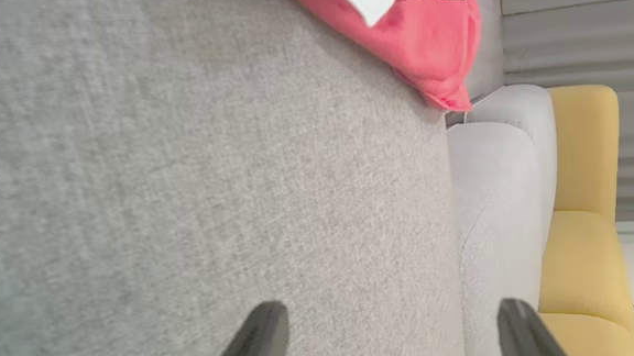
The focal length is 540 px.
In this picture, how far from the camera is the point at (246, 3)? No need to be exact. 15 cm
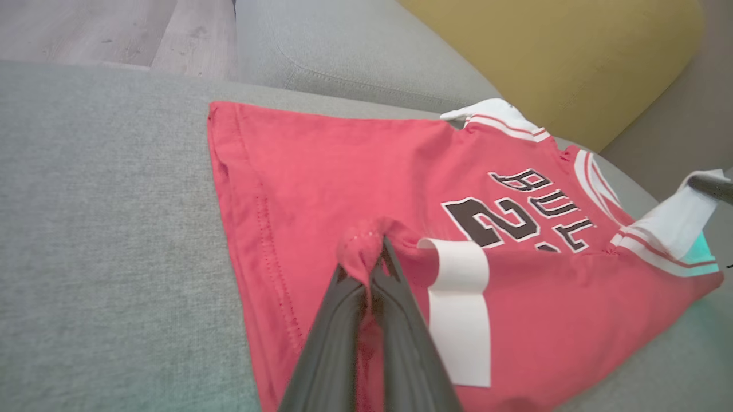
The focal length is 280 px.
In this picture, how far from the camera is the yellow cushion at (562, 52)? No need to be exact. 59 cm
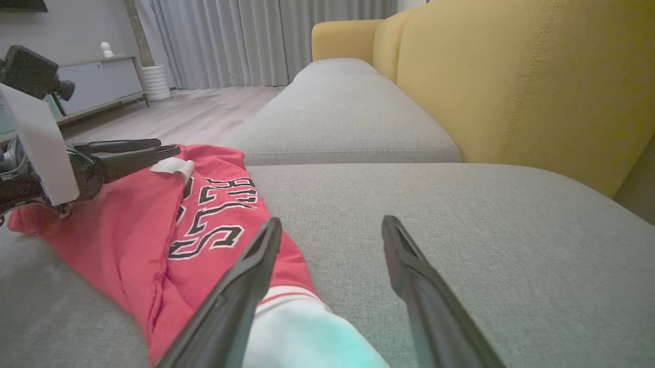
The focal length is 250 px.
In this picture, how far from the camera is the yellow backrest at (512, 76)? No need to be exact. 44 cm
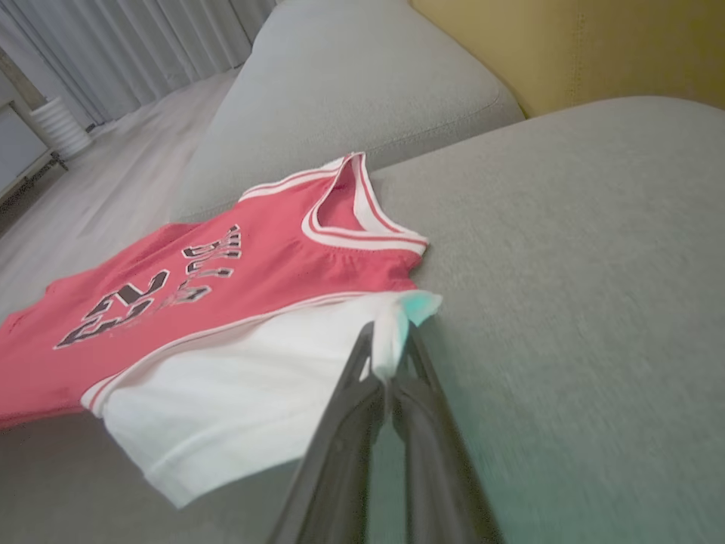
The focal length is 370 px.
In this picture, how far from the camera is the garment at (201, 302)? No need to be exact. 25 cm
